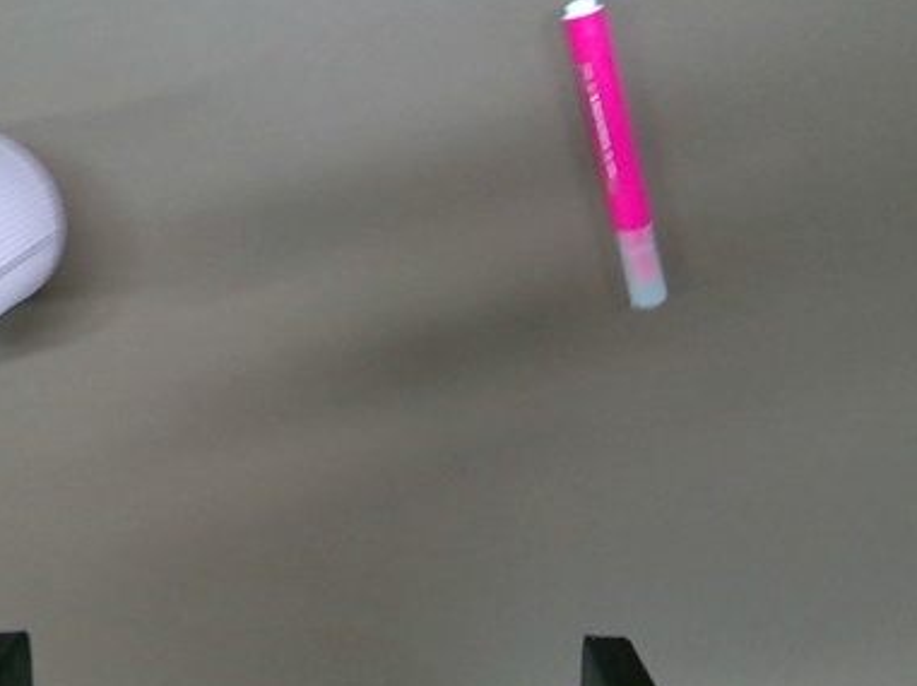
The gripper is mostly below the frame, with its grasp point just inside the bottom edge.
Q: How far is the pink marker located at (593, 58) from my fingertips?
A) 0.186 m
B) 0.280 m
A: B)
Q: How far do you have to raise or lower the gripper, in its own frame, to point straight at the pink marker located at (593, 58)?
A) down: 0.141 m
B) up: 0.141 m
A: B)
